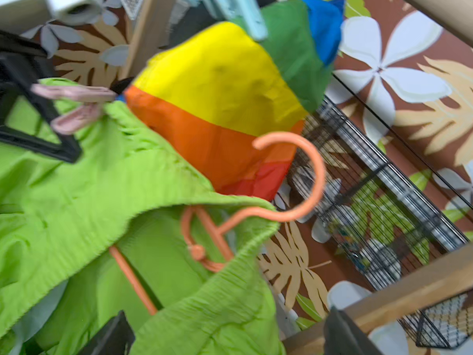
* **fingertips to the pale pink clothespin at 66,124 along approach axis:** 12.0 cm
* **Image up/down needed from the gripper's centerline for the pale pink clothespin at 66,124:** up
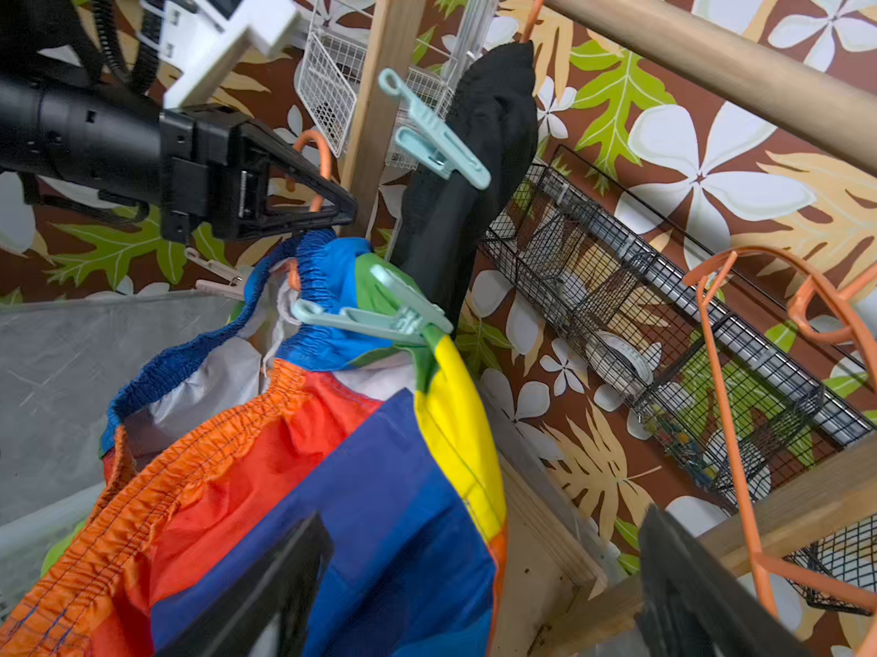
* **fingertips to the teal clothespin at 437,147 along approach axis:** 16.7 cm
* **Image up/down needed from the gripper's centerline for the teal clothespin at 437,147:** up
